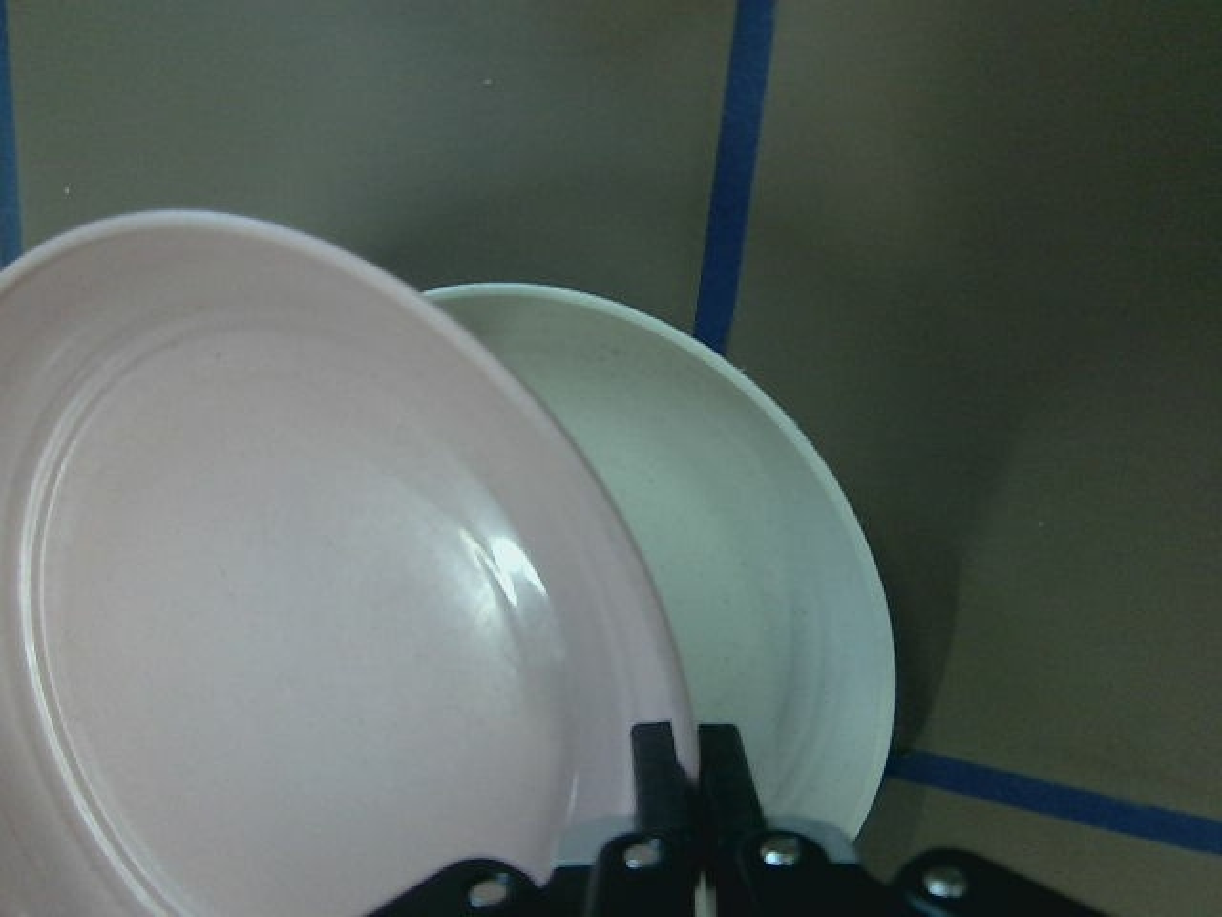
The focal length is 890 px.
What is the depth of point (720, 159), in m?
0.226
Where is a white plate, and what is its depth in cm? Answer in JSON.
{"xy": [739, 516], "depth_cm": 23.2}
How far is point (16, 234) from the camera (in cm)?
29.7
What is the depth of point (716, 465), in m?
0.229
